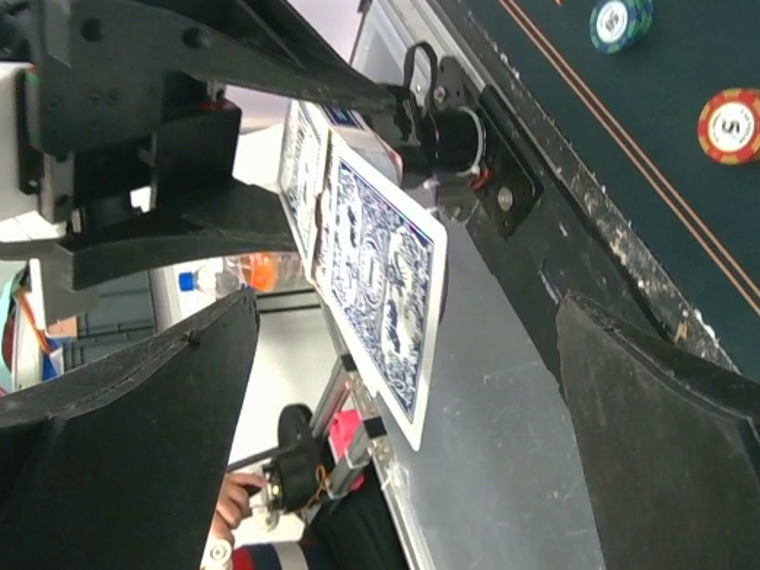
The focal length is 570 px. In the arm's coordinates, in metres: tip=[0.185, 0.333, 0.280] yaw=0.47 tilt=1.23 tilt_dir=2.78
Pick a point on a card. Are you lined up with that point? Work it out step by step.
Card: at (382, 245)
Where the gripper would land if it went straight down: (419, 300)
Offset right in the image ≈ -0.020 m
Offset up in the image ≈ 0.013 m
Image right, in the arm's axes = (cos(yaw), sin(yaw)) = (cos(0.47), sin(0.47)) = (0.892, 0.453)
Image up, in the arm's axes = (-sin(yaw), cos(yaw)) = (-0.453, 0.892)
Move = offset right * image right + offset up * image up = -0.020 * (0.892, 0.453) + 0.013 * (-0.453, 0.892) = (-0.024, 0.003) m
New position = tip + move = (0.185, 0.333) + (-0.024, 0.003) = (0.161, 0.336) m
Distance to move = sqrt((-0.024)^2 + 0.003^2) = 0.024 m
Lined up (within 0.02 m)? 0.024 >= 0.02, so no
